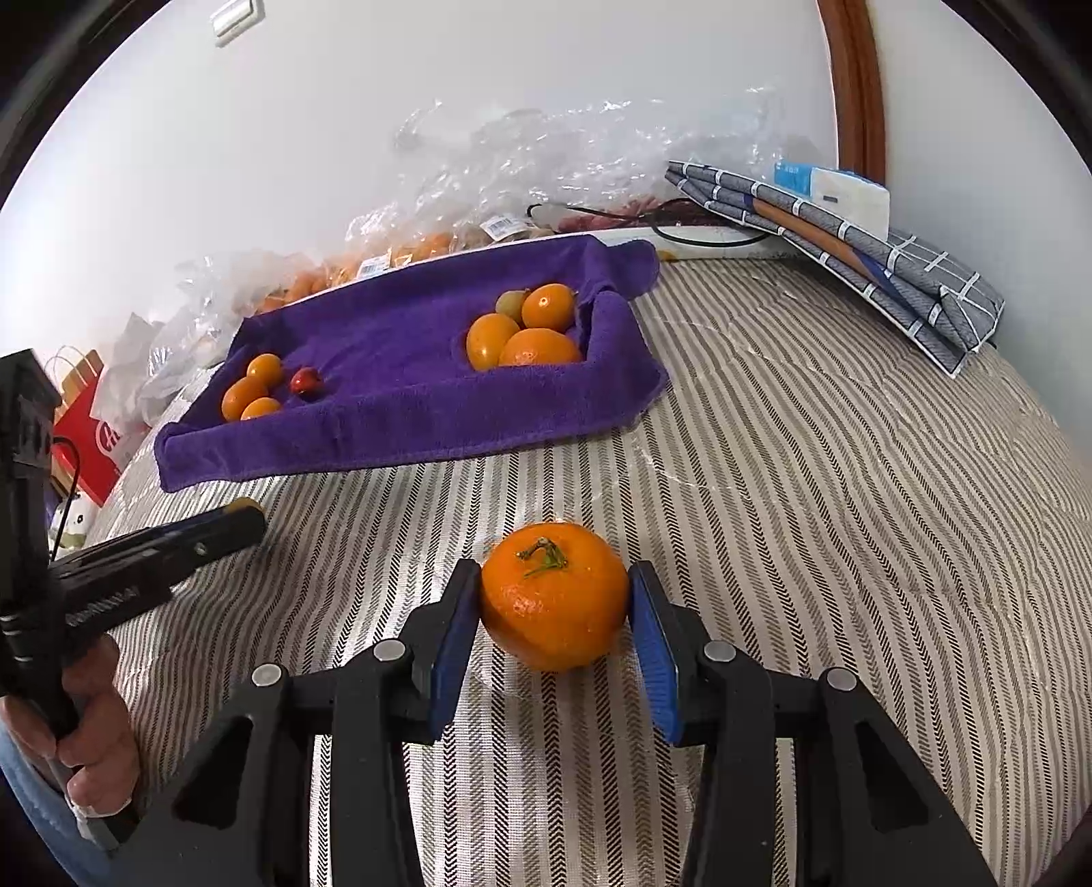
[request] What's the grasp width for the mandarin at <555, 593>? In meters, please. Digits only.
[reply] 0.038
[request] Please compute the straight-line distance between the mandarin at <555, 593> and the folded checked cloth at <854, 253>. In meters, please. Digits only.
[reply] 0.295
